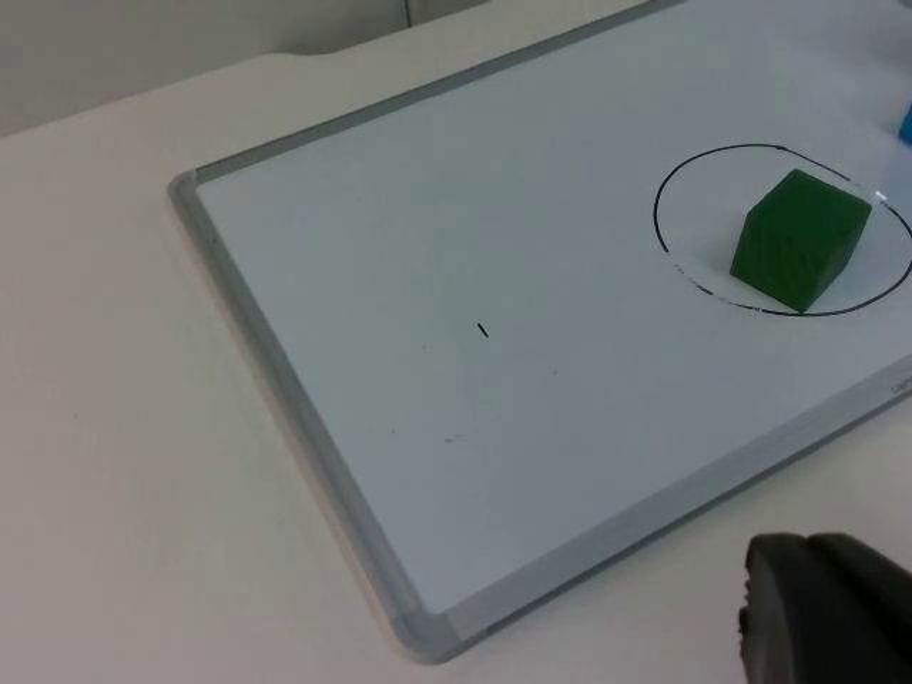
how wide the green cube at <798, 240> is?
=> ~0.066 meters
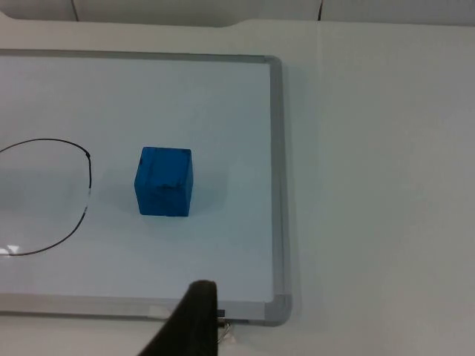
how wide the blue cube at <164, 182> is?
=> ~0.058 meters
